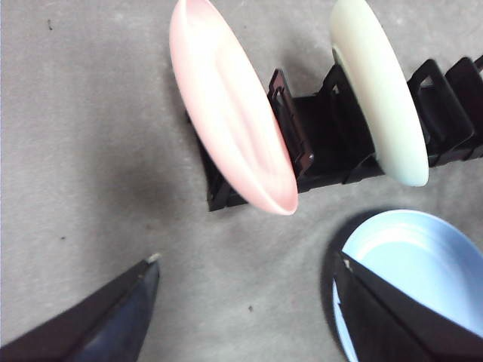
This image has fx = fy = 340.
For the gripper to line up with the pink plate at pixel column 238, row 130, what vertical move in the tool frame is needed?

0.005 m up

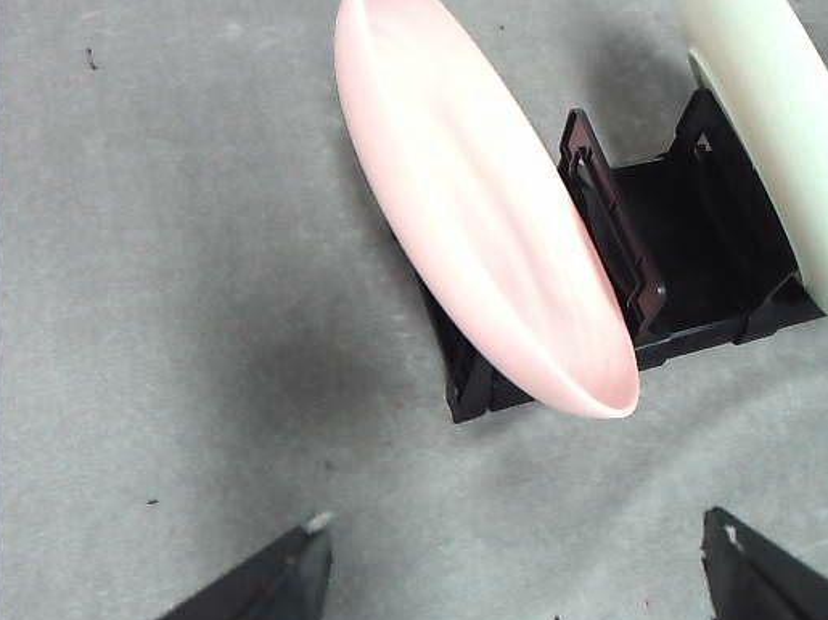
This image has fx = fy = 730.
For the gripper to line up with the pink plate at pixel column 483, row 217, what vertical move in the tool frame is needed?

0.018 m up

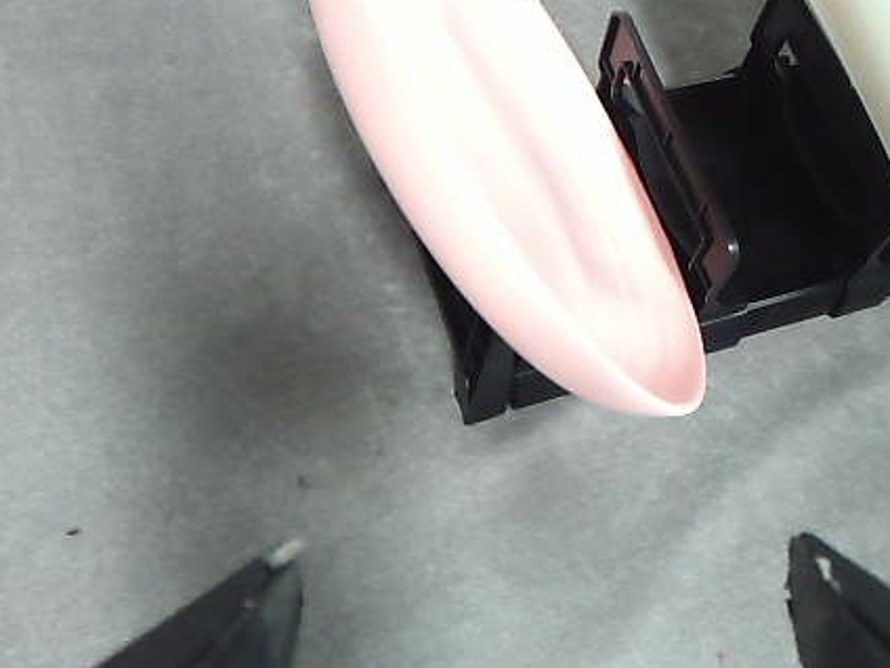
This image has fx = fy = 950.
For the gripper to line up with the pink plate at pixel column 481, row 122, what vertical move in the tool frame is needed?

0.028 m up

